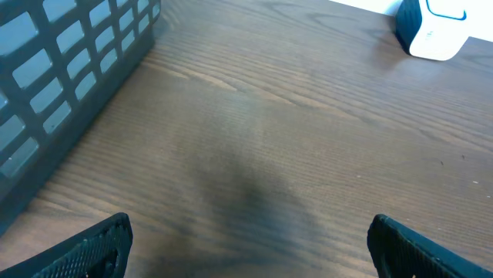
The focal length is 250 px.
(1) Tell me whether the hand should shift up or down, as the wrist camera sees it, to point at the tall grey plastic basket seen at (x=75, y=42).
Solution: up
(2) what sideways move puts the gripper in line with the tall grey plastic basket (mm)?
Solution: 119 mm to the left
(3) Would moving the gripper 80 mm in its pointing direction leave it still before the tall grey plastic basket?
Solution: yes
